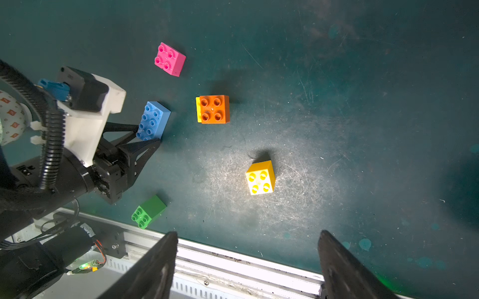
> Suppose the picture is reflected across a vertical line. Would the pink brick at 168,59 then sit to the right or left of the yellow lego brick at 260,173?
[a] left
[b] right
b
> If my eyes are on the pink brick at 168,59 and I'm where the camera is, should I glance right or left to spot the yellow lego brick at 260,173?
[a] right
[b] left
a
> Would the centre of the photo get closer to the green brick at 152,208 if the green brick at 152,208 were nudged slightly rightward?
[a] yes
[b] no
a
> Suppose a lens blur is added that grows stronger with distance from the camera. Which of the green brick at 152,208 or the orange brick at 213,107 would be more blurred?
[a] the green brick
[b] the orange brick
a
